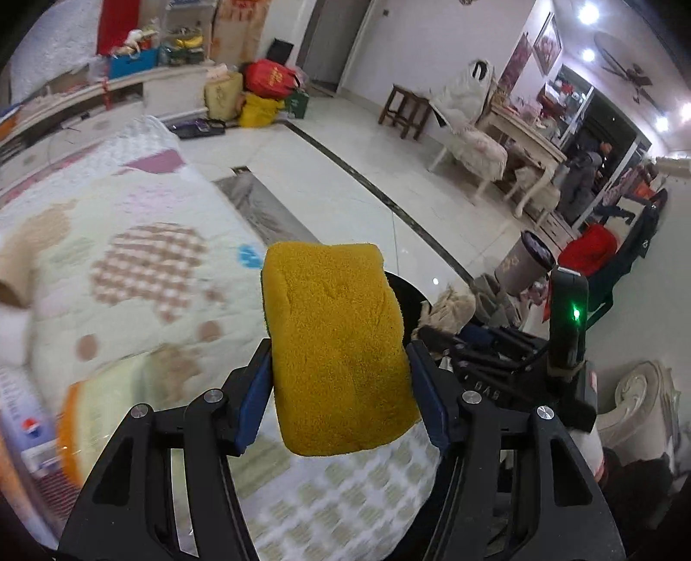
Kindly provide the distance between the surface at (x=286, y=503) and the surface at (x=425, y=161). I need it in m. 2.343 m.
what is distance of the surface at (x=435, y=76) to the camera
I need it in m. 1.906 m.
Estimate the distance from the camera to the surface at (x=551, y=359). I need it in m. 0.128 m.
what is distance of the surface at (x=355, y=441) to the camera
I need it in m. 0.093 m.
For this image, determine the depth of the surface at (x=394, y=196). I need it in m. 1.450 m.
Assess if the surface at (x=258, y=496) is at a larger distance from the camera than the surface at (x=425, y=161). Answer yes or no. No.
